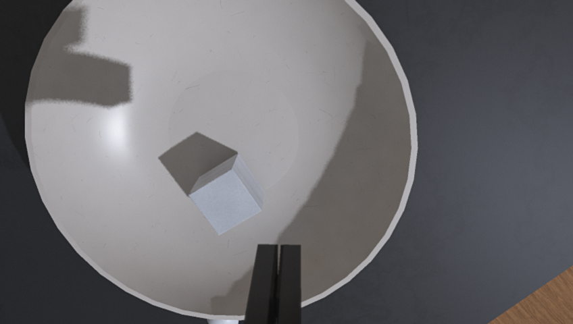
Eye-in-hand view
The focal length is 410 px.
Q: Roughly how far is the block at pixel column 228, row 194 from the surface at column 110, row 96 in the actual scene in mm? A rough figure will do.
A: around 84 mm
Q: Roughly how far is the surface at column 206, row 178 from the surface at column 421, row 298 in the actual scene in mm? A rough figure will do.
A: around 169 mm
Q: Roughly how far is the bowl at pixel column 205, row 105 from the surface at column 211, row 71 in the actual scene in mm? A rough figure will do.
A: around 20 mm
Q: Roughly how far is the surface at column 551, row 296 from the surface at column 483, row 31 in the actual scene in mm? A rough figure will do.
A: around 1161 mm
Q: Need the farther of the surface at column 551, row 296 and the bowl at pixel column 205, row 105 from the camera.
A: the surface at column 551, row 296
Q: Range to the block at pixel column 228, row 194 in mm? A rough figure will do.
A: around 222 mm
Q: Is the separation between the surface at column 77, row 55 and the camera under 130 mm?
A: no
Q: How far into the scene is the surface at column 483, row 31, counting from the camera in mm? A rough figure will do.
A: around 226 mm
